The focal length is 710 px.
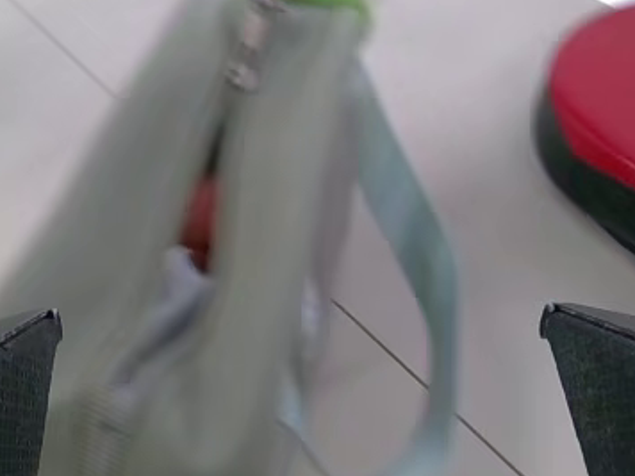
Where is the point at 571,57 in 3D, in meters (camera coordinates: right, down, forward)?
(0.159, -0.112, 0.474)

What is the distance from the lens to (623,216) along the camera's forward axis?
40.7 centimetres

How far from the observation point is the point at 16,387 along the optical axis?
8.0 centimetres

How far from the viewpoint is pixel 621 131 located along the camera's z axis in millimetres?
424

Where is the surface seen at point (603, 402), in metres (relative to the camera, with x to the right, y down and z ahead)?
(0.035, 0.021, 0.090)

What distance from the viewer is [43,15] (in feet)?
1.742

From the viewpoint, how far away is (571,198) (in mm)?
438

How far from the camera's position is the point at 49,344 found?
9.7 cm

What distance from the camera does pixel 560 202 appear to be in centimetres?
47.2

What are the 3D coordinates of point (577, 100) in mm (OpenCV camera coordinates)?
(152, -80, 444)

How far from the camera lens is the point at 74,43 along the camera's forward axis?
50.7cm

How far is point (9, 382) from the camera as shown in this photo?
7.8cm
